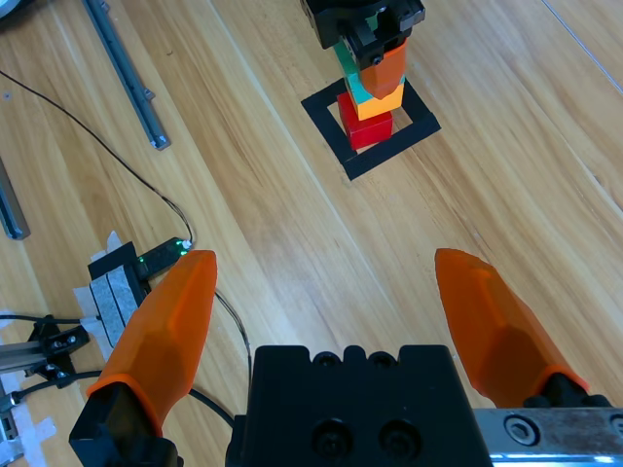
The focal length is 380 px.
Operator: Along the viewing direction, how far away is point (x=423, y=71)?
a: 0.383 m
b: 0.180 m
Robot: a
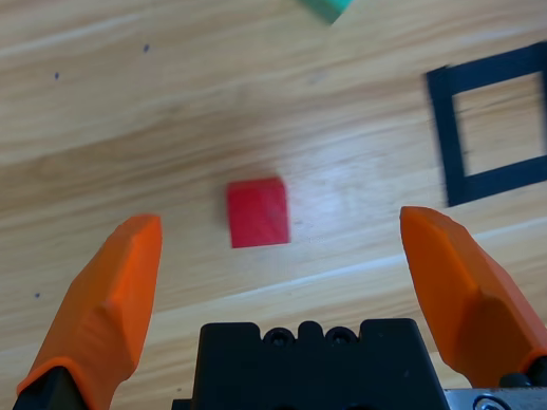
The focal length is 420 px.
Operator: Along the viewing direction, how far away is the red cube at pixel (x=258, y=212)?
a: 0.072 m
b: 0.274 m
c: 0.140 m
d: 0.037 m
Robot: b
